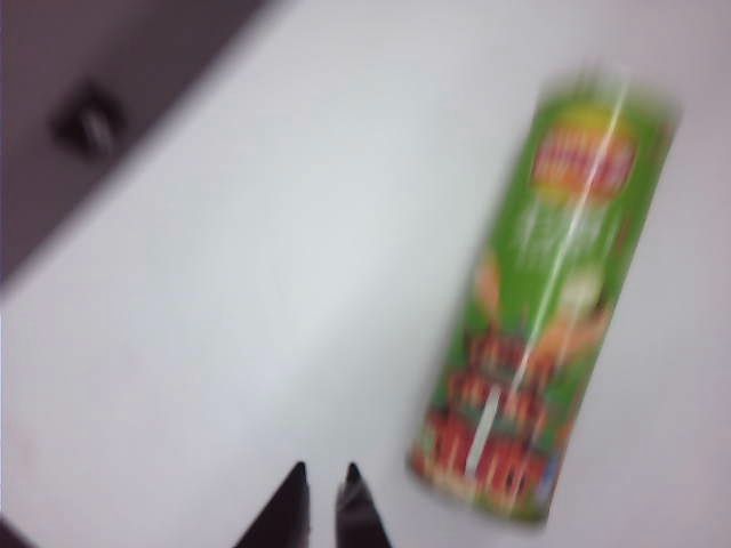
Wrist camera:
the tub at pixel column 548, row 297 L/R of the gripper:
right
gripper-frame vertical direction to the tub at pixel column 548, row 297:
down
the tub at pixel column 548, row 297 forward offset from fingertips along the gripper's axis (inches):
5.2
